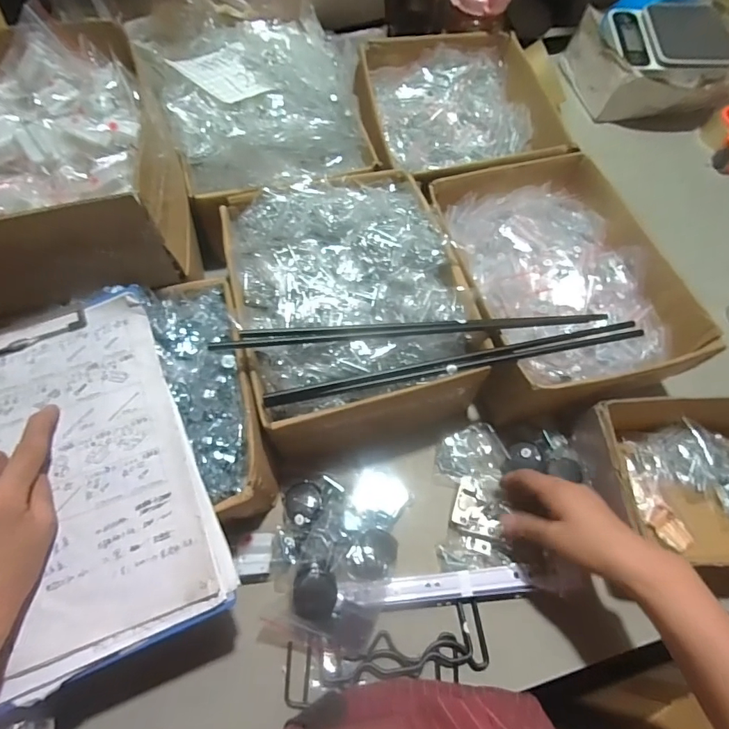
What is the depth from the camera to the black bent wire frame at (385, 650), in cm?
44.5
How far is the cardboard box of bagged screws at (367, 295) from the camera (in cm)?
54.8
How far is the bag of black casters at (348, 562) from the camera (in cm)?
47.1
